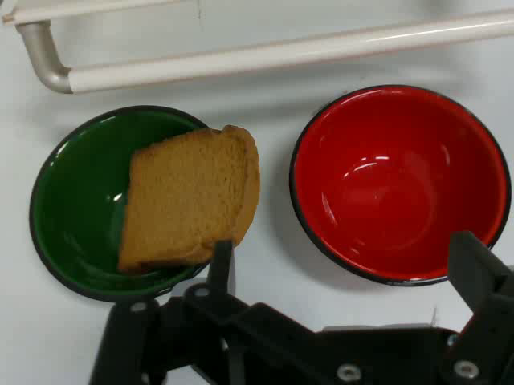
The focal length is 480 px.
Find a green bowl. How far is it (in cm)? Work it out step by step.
Location: (71, 208)
Endpoints: (113, 300), (120, 109)
Size in pixels = √((120 - 113)² + (300 - 109)²) = 191 px
Physical size ≈ 14.6 cm
Distance from the camera = focal length · physical size / size in pixels = 480 · 14.6 / 191 = 36.7 cm
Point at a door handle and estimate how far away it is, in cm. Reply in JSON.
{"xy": [265, 54], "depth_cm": 31.7}
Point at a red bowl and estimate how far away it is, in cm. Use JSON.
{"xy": [399, 182], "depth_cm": 39.2}
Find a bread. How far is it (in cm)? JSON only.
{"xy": [189, 198], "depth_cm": 33.8}
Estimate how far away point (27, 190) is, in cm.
42.2
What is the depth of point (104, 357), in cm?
10.7
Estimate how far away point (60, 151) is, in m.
0.368
